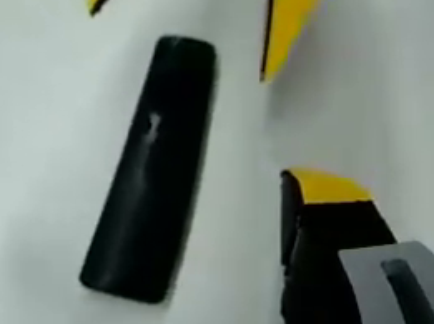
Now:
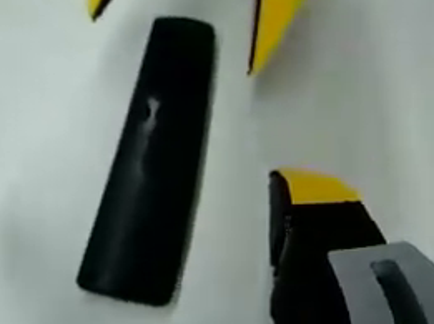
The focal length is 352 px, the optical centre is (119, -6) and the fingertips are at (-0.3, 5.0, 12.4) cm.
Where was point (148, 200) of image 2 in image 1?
[148, 206]
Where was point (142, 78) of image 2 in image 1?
[145, 94]
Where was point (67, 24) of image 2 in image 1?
[73, 37]
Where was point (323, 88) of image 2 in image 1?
[329, 103]
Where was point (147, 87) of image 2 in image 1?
[149, 102]
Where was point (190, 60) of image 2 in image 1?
[192, 77]
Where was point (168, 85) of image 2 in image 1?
[170, 100]
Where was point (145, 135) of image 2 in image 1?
[147, 146]
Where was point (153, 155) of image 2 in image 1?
[154, 164]
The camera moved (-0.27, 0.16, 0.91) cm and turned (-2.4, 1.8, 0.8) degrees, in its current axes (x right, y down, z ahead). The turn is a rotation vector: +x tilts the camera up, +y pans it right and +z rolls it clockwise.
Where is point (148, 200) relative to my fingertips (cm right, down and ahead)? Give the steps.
Same point in image 1: (148, 206)
Lens distortion: too large to triangulate
Estimated depth ≈ 13.1 cm
Right of the camera ≈ 1.3 cm
Down from the camera ≈ 8.7 cm
From the fingertips = (right, down, depth) - fingertips = (1.3, 8.7, 13.1) - (-0.3, 5.0, 12.4) = (1.6, 3.7, 0.7) cm
Would closing now pinch that exact spot? no
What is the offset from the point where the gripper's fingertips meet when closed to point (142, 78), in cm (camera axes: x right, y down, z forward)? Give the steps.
Same point in image 1: (145, 94)
Lens distortion: small
Corrected for the turn = (145, 94) rotated by (2.4, -1.8, -0.8) degrees = (135, 78)
Disparity in x = 135 - 142 = -7 px, too small to triangulate
Estimated depth ≈ 17.8 cm
Right of the camera ≈ 1.2 cm
Down from the camera ≈ 4.4 cm
From the fingertips = (right, down, depth) - fingertips = (1.2, 4.4, 17.8) - (-0.3, 5.0, 12.4) = (1.5, -0.6, 5.4) cm
Would closing now pinch that exact spot? no
